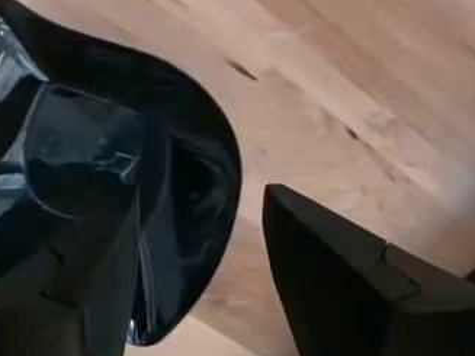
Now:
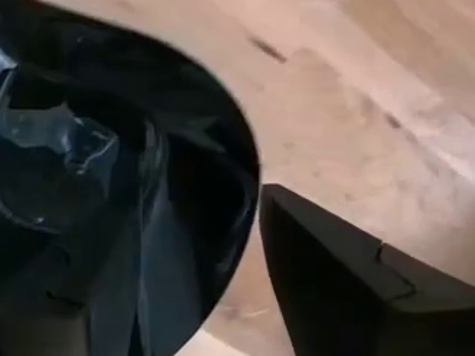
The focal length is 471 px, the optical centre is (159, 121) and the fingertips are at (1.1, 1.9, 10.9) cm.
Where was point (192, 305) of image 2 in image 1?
[185, 290]
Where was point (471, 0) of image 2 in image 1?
[410, 33]
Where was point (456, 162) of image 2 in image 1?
[410, 170]
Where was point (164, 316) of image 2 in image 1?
[164, 294]
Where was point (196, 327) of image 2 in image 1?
[188, 310]
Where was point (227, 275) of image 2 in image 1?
[213, 266]
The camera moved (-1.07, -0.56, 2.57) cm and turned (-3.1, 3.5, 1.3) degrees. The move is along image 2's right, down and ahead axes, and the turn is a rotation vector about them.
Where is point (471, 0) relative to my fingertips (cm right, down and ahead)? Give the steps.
Match in image 1: (410, 33)
Lens distortion: small
Without the rotation = (410, 33) rotated by (3.1, -3.5, -1.3) degrees = (375, 4)
Parallax in x = 375 - 471 = -96 px
Pixels from centre = 375 - 159 = 216 px
Depth = (focal length * move right - pixels from centre * move ahead) / parallax = (471 * (-1.07) - 216 * 2.57) / (-96) = (-503.97 - 555.12) / (-96) = -1059.09 / (-96) = 11.0 cm
Right of the camera = (x - centre x) * depth / focal length = (471 - 159) * 11.0 / 471 = 7.3 cm
Down from the camera = (y - centre y) * depth / focal length = (0 - 121) * 11.0 / 471 = -2.8 cm
From the fingertips = (right, down, depth) - fingertips = (7.3, -2.8, 11.0) - (1.1, 1.9, 10.9) = (6.2, -4.7, 0.1) cm
Between the fingers? no
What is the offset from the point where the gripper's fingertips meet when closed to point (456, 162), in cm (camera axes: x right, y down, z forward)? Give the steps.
Match in image 1: (410, 170)
Lens distortion: small
Without the rotation = (410, 170) rotated by (3.1, -3.5, -1.3) degrees = (374, 138)
Parallax in x = 374 - 456 = -82 px
Pixels from centre = 374 - 159 = 215 px
Depth = (focal length * move right - pixels from centre * move ahead) / parallax = (471 * (-1.07) - 215 * 2.57) / (-82) = (-503.97 - 552.55) / (-82) = -1056.52 / (-82) = 12.9 cm
Right of the camera = (x - centre x) * depth / focal length = (456 - 159) * 12.9 / 471 = 8.1 cm
Down from the camera = (y - centre y) * depth / focal length = (162 - 121) * 12.9 / 471 = 1.1 cm
From the fingertips = (right, down, depth) - fingertips = (8.1, 1.1, 12.9) - (1.1, 1.9, 10.9) = (7.0, -0.8, 2.0) cm
Between the fingers? no
